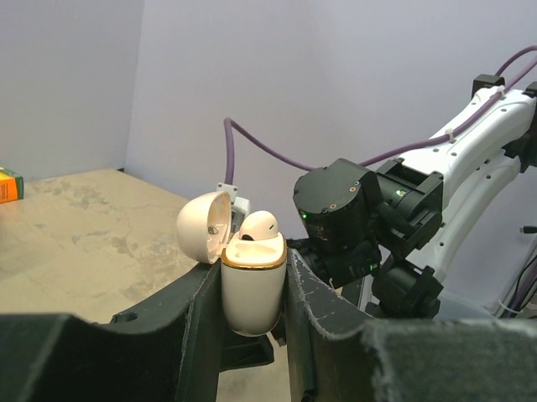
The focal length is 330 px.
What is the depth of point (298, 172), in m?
0.788
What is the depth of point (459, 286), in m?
0.722
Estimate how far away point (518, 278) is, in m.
0.660
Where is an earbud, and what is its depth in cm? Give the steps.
Position in the image: (260, 225)
Endpoints: (241, 226), (278, 226)
Apparent size = 278 - 241 = 37 px
True size ≈ 1.5 cm
Distance from the camera = focal length × true size / apparent size = 330 × 1.5 / 37 = 13.4 cm
